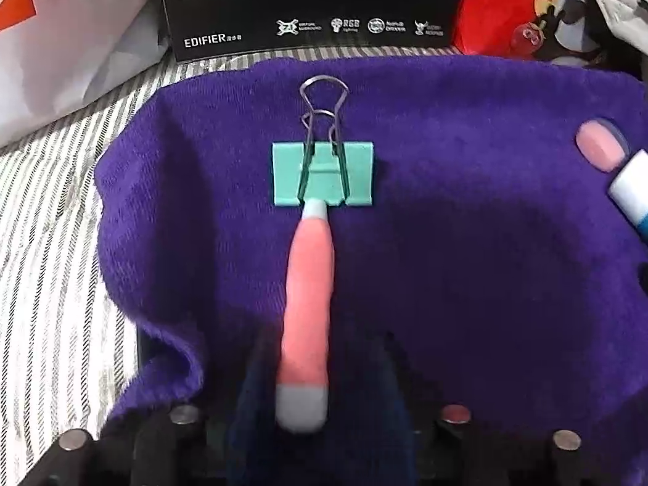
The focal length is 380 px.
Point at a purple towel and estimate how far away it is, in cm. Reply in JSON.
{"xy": [494, 253], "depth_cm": 15.0}
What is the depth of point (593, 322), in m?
0.13
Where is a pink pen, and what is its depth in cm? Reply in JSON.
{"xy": [302, 376], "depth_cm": 11.1}
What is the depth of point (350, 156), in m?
0.15
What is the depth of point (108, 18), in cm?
17.1
